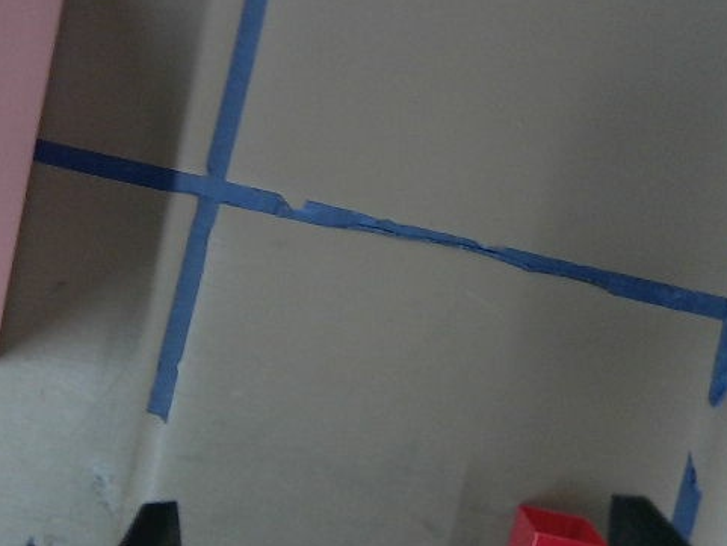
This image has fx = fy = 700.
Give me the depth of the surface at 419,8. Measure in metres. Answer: 0.291 m
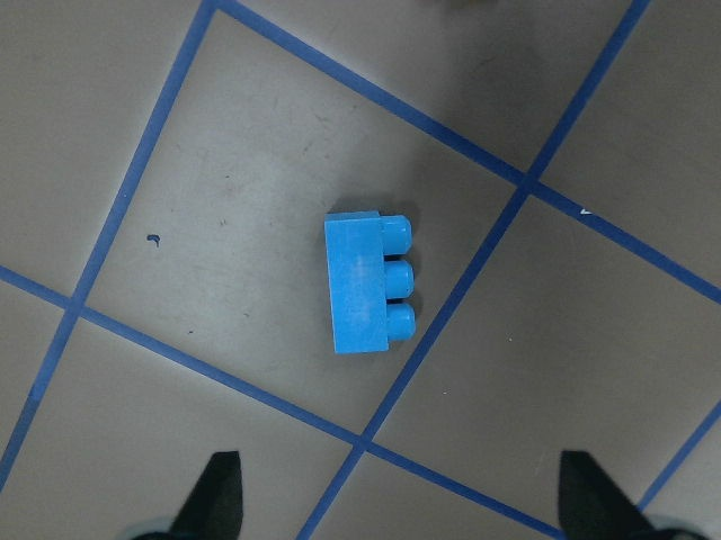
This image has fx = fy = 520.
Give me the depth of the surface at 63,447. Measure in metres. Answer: 0.406 m
